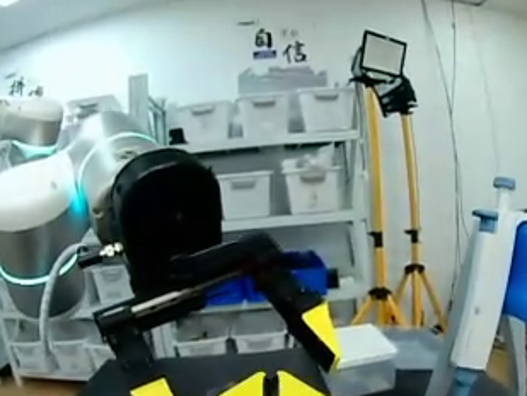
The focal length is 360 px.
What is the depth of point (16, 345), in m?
1.83
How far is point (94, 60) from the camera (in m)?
2.16
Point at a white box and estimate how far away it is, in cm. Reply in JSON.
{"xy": [244, 192], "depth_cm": 180.3}
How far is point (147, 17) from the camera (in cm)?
213.9
